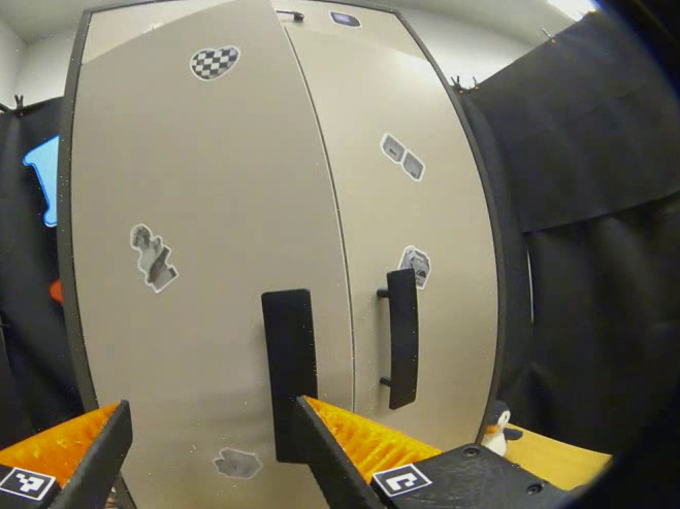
| lens-to-surface at (74, 235) distance | 229 millimeters |
| lens-to-surface at (31, 445) distance | 56 millimeters |
| the surface at (23, 380) camera depth | 533 millimeters |
| the surface at (103, 388) depth (from camera) | 222 millimeters |
| depth of the surface at (480, 174) | 383 millimeters |
